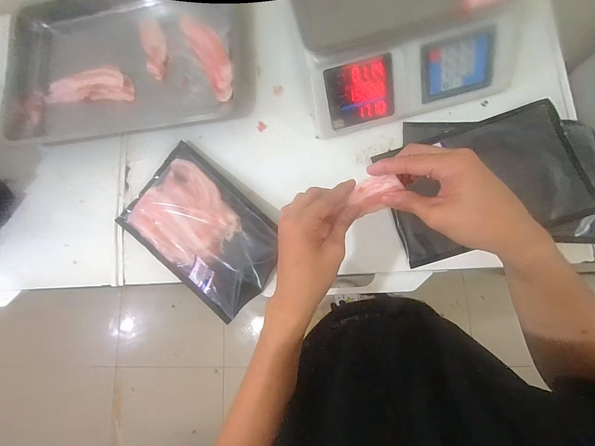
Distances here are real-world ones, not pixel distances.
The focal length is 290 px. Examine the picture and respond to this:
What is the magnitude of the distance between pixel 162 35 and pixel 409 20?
47.6 centimetres

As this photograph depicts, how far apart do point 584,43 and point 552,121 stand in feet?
2.48

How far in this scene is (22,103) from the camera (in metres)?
0.59

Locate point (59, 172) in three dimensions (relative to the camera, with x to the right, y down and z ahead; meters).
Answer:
(-0.514, -0.110, 0.627)

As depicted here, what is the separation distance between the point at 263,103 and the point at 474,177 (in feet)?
1.38

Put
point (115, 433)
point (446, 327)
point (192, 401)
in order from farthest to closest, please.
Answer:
point (192, 401) → point (115, 433) → point (446, 327)

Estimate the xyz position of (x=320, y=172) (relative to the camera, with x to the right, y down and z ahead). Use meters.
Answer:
(0.041, -0.092, 0.539)

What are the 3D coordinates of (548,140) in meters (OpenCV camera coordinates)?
(0.411, -0.136, 0.493)

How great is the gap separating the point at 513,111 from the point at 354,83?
0.909 ft

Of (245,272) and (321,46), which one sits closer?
(321,46)

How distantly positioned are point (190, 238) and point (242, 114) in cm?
25.7

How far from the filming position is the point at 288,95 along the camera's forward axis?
562mm

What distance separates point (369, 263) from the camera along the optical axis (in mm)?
514

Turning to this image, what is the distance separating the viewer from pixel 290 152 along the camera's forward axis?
1.807 feet

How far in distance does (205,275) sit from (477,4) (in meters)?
0.59

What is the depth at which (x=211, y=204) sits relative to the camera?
53.1 cm

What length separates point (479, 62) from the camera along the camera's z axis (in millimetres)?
486

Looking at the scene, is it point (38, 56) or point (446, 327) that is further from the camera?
point (38, 56)

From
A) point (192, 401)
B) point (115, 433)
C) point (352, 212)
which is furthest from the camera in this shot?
point (192, 401)

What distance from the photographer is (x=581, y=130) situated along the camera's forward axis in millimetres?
484

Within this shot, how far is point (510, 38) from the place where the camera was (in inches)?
18.82

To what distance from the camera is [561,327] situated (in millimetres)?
306

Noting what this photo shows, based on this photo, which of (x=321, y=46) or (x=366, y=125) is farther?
(x=366, y=125)
